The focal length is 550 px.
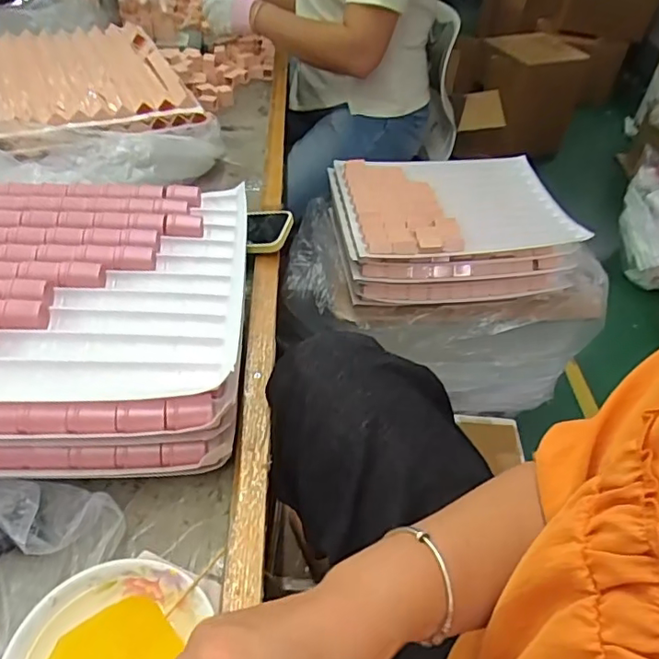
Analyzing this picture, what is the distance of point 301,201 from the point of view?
1231 mm

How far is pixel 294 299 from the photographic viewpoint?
978mm

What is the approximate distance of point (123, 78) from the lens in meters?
0.833

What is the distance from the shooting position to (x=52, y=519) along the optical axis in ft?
1.429

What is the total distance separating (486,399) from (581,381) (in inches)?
27.34

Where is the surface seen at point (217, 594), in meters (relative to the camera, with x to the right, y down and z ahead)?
(-0.079, 0.188, 0.390)

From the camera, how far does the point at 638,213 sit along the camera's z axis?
1.901 meters

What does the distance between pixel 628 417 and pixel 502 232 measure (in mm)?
691

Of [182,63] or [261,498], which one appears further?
[182,63]

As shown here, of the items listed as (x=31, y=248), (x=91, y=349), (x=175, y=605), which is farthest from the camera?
(x=31, y=248)

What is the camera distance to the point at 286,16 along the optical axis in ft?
3.432

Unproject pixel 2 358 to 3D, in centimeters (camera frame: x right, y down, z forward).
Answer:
(-24.4, 2.2, 40.9)

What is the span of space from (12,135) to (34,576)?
0.557 meters

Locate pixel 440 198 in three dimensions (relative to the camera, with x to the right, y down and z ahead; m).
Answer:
(0.206, -0.243, 1.019)

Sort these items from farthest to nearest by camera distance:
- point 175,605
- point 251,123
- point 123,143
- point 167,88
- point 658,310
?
1. point 658,310
2. point 251,123
3. point 167,88
4. point 123,143
5. point 175,605

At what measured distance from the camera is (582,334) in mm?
1076

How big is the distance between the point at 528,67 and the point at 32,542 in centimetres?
260.8

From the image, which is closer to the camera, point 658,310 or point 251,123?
point 251,123

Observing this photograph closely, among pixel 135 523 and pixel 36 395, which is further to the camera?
pixel 135 523

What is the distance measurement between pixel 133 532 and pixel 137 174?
1.510ft

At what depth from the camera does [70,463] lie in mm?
425

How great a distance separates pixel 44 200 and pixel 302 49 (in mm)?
731

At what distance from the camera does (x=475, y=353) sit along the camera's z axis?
107.0cm
